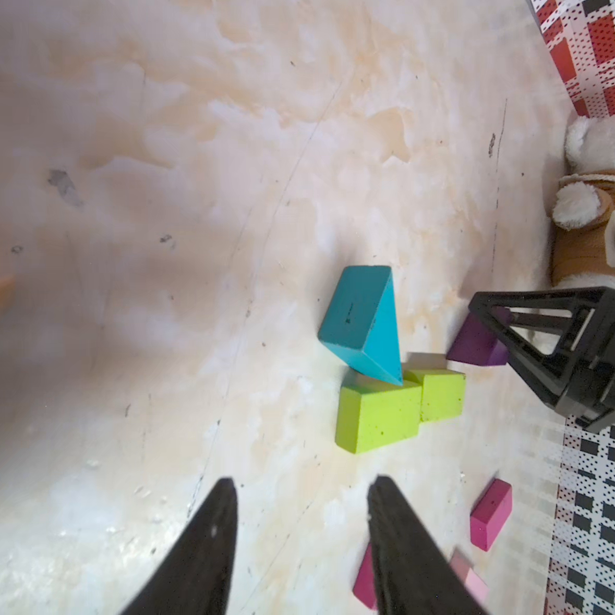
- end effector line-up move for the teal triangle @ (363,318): right: 1.1 inches / up: 0.3 inches
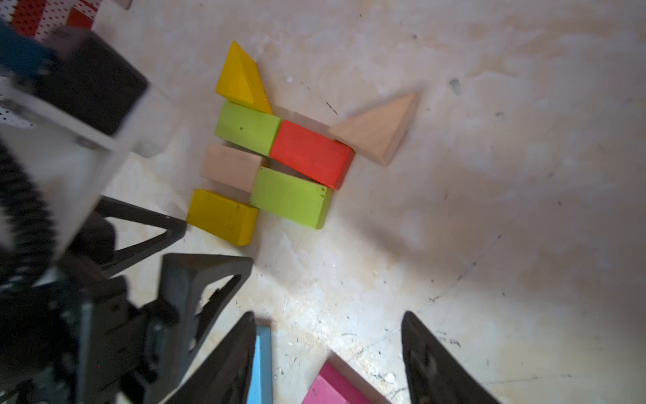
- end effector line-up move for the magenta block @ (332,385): right: 0.2 inches / down: 3.1 inches
